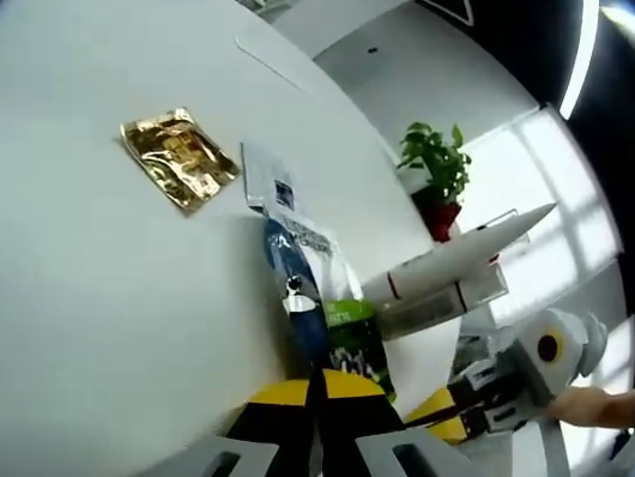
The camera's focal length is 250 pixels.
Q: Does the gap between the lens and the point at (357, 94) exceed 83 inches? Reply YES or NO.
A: YES
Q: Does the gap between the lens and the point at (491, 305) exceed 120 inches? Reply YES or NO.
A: NO
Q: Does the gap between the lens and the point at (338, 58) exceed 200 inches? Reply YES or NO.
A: NO
